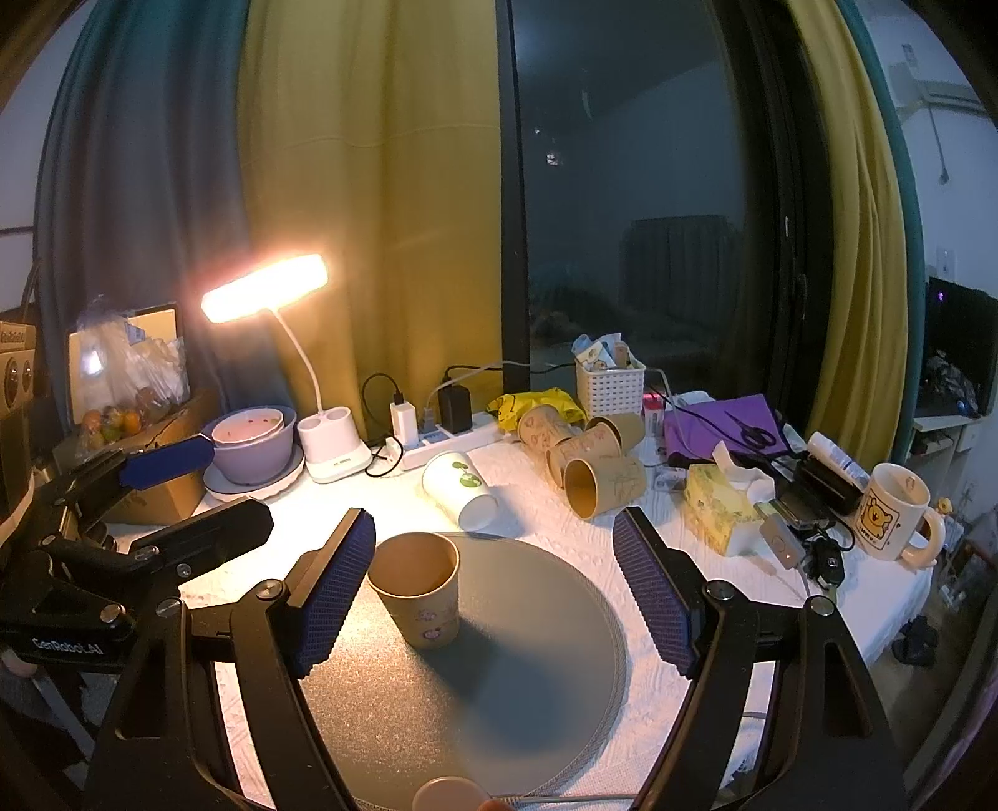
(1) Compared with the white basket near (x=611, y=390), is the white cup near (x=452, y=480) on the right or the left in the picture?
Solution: left
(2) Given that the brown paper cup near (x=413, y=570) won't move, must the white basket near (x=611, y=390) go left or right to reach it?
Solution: left
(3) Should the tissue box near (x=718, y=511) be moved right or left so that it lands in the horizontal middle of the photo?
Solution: left
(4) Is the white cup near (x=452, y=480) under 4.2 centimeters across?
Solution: no
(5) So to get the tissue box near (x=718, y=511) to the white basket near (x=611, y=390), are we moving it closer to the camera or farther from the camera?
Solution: farther
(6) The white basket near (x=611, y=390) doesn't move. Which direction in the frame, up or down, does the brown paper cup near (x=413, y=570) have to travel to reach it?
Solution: up
